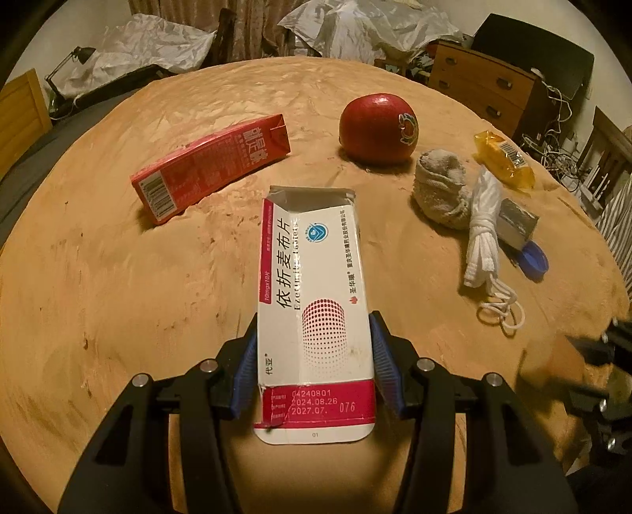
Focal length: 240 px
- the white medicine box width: 51 mm
